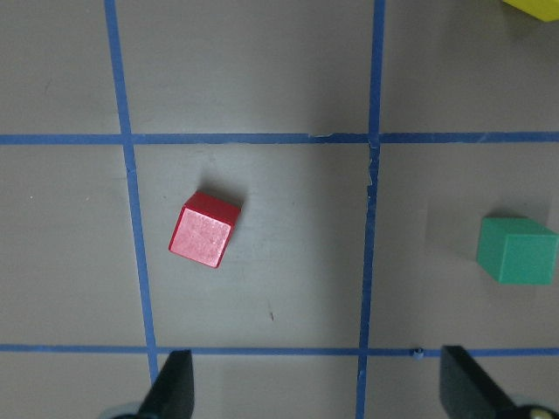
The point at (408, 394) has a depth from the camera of 19.7 inches.
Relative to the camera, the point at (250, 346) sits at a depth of 18.9 inches.
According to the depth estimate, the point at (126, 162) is 16.1 inches from the camera.
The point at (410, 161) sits 15.9 inches from the camera.
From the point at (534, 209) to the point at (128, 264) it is 17.0 inches.
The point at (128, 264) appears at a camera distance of 17.7 inches.
